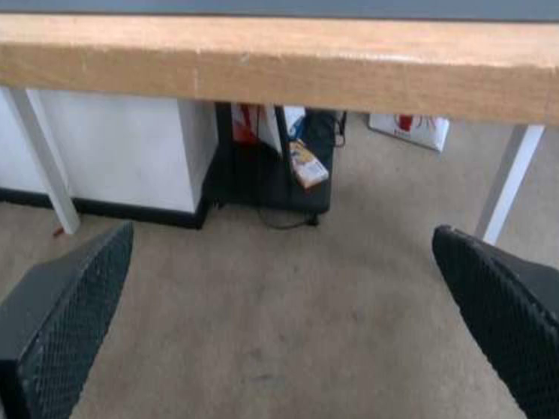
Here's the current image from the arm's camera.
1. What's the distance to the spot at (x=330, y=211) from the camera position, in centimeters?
Its depth is about 118.2 cm.
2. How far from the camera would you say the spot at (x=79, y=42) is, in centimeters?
Close to 18.2 cm.
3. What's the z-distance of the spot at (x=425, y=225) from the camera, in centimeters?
Looks like 115.2 cm.
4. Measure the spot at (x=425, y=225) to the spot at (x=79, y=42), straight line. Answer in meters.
Around 1.121 m, point to point.
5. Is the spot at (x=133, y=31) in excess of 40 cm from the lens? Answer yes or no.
No
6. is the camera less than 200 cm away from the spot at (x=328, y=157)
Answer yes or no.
Yes
